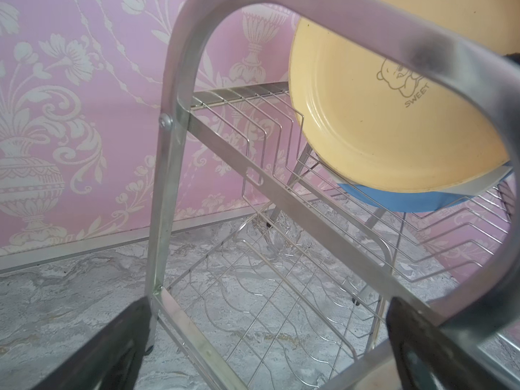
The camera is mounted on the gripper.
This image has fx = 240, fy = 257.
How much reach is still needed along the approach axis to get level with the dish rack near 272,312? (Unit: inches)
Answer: 8.4 inches
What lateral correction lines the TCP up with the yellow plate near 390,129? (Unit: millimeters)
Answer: 116 millimeters to the right
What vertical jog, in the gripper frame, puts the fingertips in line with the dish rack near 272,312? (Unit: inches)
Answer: 12.0 inches down
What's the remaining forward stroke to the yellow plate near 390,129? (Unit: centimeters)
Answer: 15.5 centimeters
